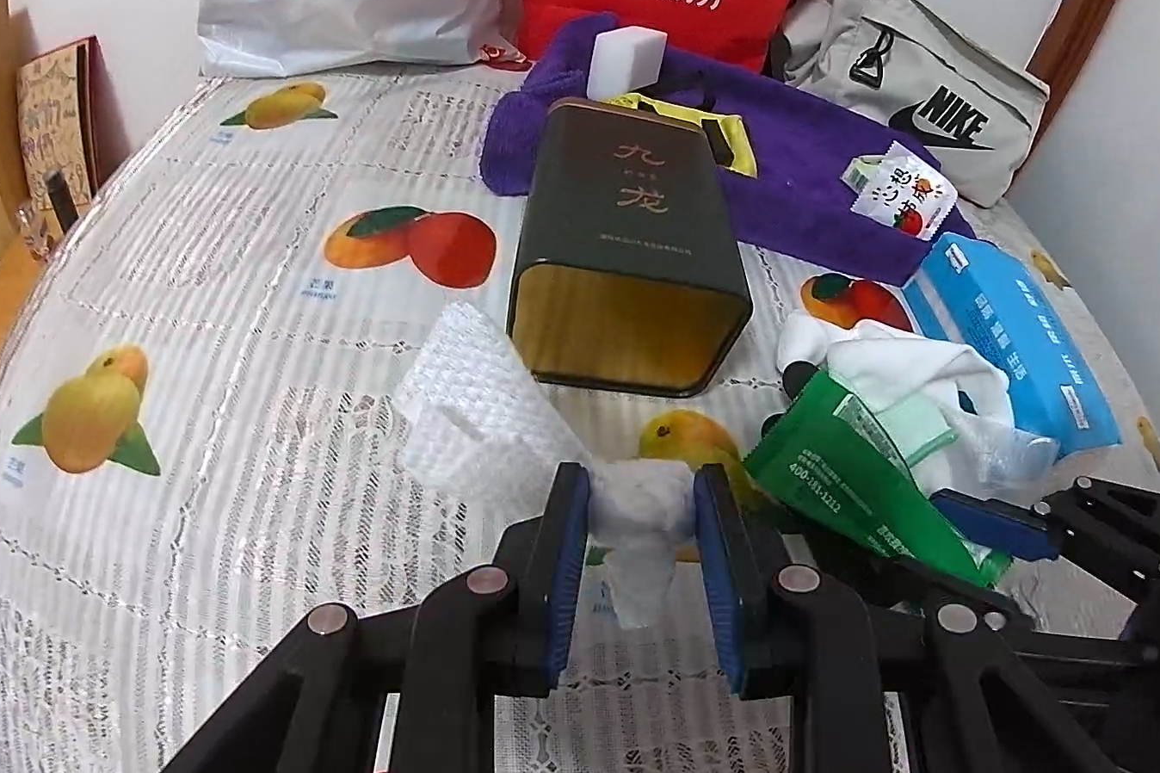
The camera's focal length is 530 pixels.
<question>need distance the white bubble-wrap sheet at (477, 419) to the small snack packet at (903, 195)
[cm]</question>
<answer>34.5</answer>
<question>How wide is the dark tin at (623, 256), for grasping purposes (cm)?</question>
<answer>7.6</answer>
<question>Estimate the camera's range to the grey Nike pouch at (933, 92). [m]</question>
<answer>0.417</answer>
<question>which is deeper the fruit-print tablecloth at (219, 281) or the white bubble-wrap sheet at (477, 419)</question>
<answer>fruit-print tablecloth</answer>
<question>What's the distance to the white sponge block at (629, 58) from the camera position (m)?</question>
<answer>0.319</answer>
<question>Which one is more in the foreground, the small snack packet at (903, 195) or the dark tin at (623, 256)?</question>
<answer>dark tin</answer>
